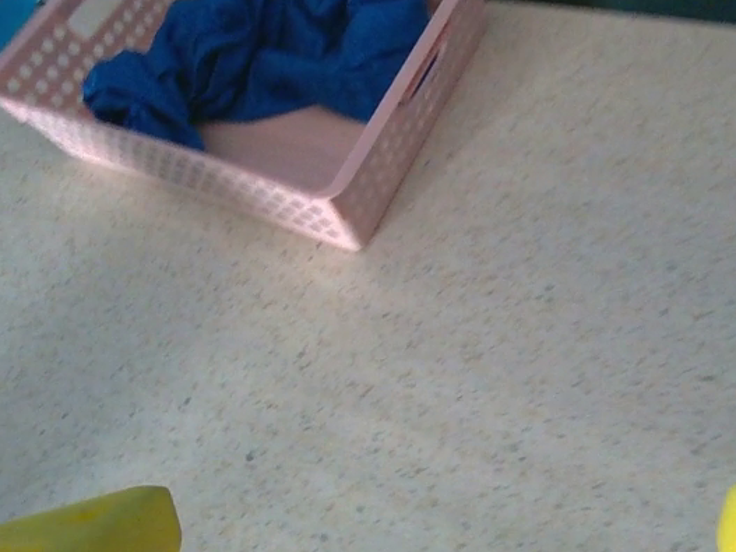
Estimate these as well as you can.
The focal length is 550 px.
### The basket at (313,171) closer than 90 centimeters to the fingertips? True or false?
True.

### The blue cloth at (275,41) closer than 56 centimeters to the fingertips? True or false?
True.

